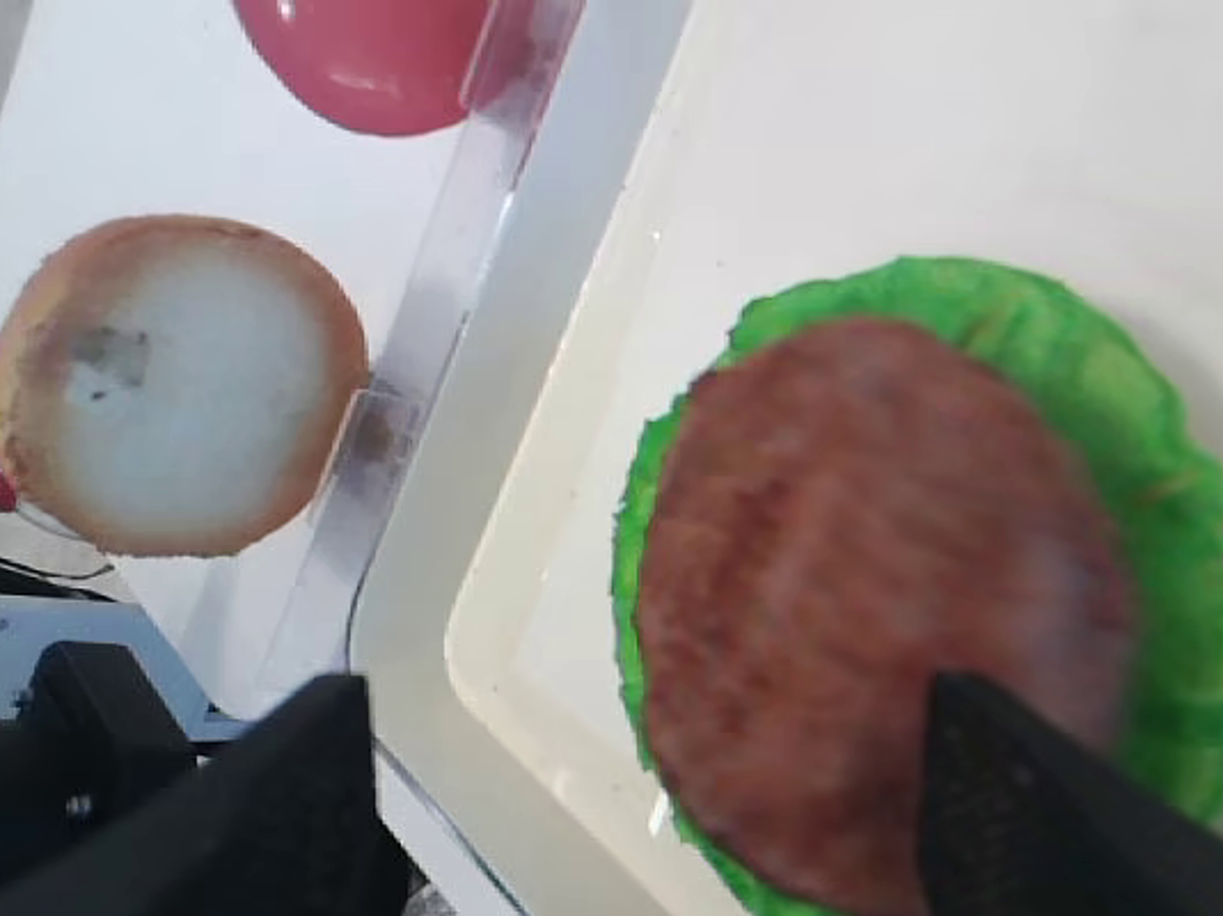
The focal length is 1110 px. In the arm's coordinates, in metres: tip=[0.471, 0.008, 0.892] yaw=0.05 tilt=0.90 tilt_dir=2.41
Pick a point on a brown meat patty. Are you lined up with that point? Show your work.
Brown meat patty: at (873, 596)
Where the gripper would land, going straight down: (839, 745)
Gap right in the image ≈ 0.007 m
Gap up in the image ≈ 0.020 m
Image right, in the arm's axes = (cos(yaw), sin(yaw)) = (cos(0.05), sin(0.05)) = (0.999, 0.050)
Image up, in the arm's axes = (-sin(yaw), cos(yaw)) = (-0.050, 0.999)
Move = gap right * image right + gap up * image up = 0.007 * (0.999, 0.050) + 0.020 * (-0.050, 0.999) = (0.006, 0.020) m
Target = tip + move = (0.471, 0.008) + (0.006, 0.020) = (0.477, 0.028) m
Distance to move = sqrt(0.006^2 + 0.020^2) = 0.021 m
Lined up (within 0.02 m)? 0.021 >= 0.02, so no
